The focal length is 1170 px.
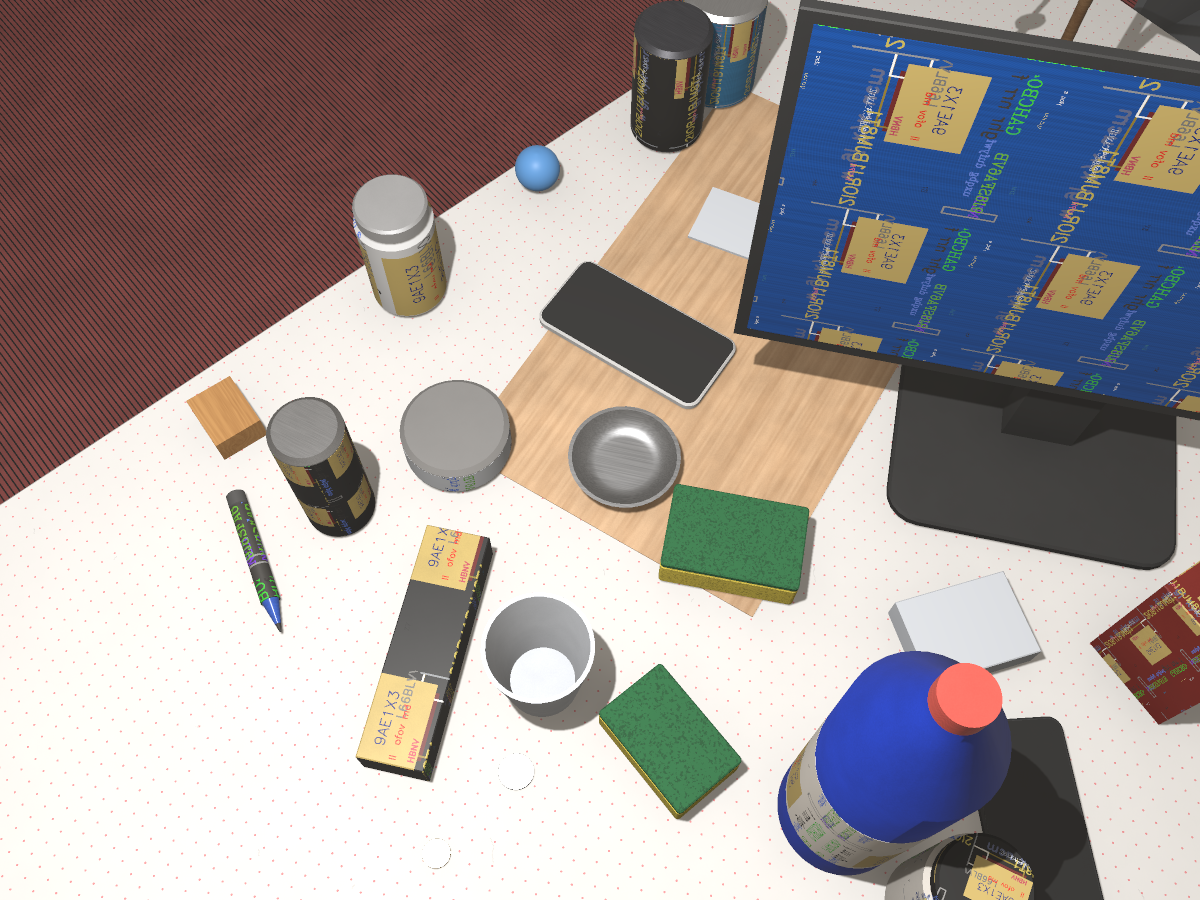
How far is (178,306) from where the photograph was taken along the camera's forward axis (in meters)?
1.835

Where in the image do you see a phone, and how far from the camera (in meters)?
(638, 334), 0.973 meters

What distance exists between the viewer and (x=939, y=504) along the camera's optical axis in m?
0.905

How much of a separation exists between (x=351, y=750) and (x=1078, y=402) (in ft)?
1.930

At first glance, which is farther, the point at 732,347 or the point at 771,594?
the point at 732,347

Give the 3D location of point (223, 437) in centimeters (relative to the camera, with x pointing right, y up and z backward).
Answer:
(-29.3, 1.0, -91.2)

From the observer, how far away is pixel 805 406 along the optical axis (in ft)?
3.128

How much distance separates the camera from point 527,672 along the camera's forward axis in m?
0.852

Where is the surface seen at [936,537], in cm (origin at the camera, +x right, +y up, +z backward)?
(26.0, -6.8, -90.4)

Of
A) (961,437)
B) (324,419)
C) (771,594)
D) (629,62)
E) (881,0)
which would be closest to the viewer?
(324,419)

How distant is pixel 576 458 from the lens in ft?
3.011

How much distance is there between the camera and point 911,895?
0.716 metres

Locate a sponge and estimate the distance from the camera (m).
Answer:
[669,741], 0.805 m

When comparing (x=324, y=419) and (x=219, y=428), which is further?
(x=219, y=428)

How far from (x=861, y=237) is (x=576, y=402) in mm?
298

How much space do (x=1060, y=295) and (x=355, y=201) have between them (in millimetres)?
513

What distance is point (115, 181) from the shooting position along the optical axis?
194.2 centimetres

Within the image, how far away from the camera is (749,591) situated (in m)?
0.868

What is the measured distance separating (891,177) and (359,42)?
1.619 metres
